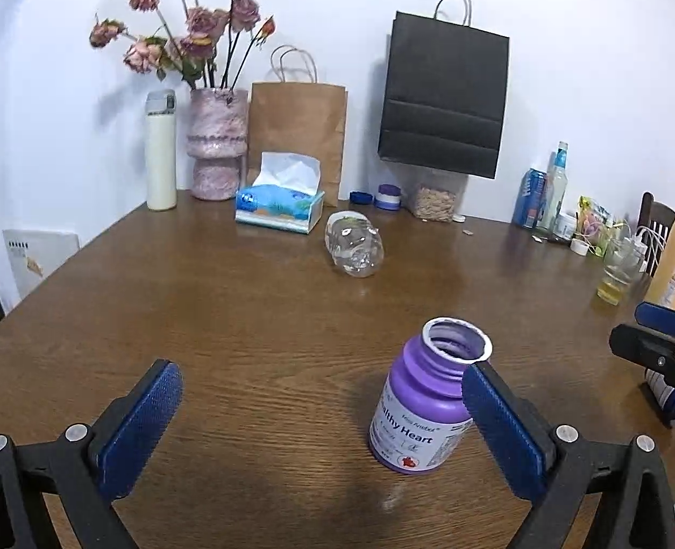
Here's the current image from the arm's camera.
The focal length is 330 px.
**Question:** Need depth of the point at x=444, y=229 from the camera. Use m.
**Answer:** 0.671 m

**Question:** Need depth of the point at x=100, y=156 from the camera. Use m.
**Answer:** 0.678 m

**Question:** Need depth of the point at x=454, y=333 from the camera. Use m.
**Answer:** 0.190 m

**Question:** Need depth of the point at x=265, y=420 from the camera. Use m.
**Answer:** 0.220 m

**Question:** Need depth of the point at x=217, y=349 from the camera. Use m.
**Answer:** 0.277 m

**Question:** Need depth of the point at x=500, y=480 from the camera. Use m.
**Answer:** 0.184 m

